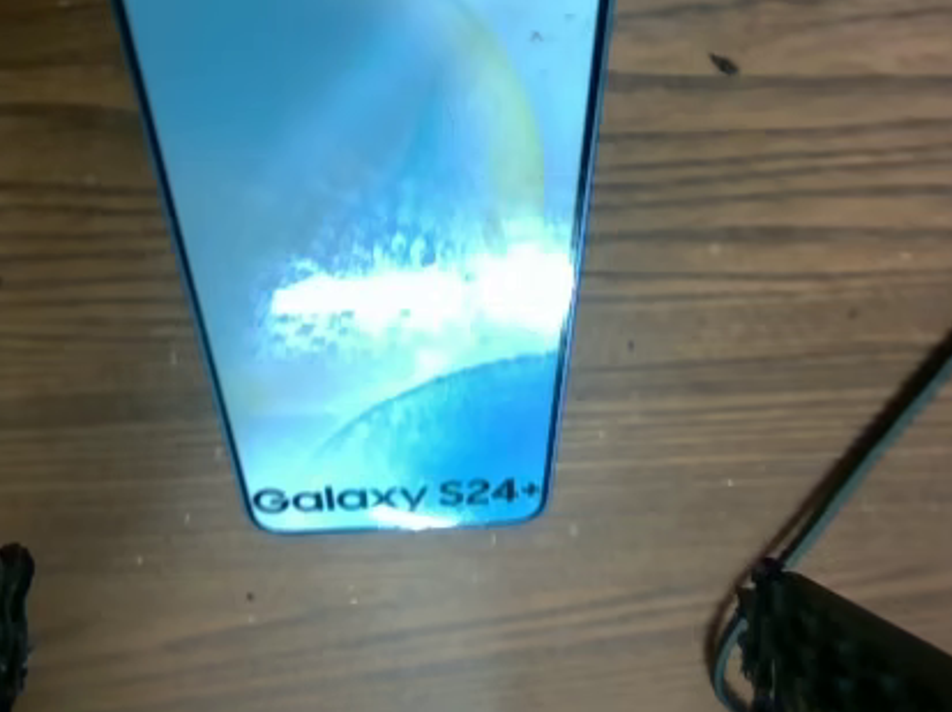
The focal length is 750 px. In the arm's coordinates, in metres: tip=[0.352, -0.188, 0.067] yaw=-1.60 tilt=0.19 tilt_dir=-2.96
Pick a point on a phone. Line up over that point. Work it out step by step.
Phone: pixel (367, 56)
Going straight down, the gripper lands at: (381, 310)
Error right in the image ≈ -0.002 m
Error up in the image ≈ 0.050 m
Image right, in the arm's axes = (cos(yaw), sin(yaw)) = (cos(-1.60), sin(-1.60)) = (-0.029, -1.000)
Image up, in the arm's axes = (-sin(yaw), cos(yaw)) = (1.000, -0.029)
Move = error right × image right + error up × image up = -0.002 × (-0.029, -1.000) + 0.050 × (1.000, -0.029) = (0.050, 0.001) m
Target = tip + move = (0.352, -0.188) + (0.050, 0.001) = (0.402, -0.187) m
Length of the move = √(0.050² + 0.001²) = 0.050 m
Lined up already (within 0.02 m)? 0.050 ≥ 0.02, so no
